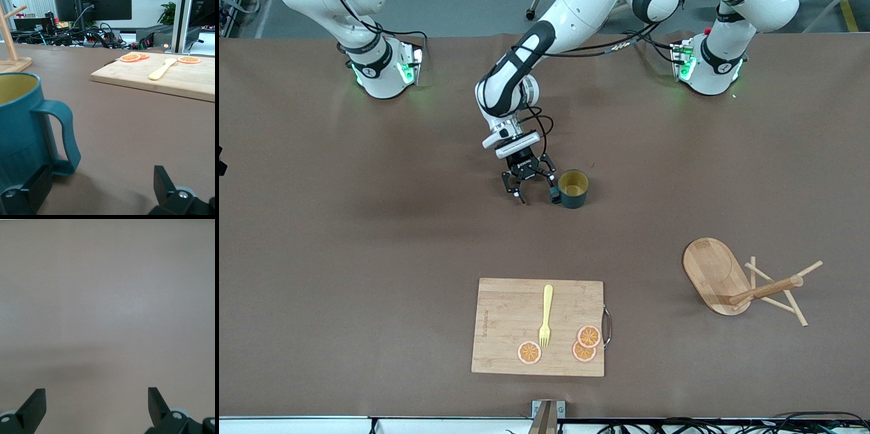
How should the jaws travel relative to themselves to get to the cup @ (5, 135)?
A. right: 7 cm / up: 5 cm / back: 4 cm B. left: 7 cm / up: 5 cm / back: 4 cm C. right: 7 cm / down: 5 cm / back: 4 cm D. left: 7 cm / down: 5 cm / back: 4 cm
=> B.
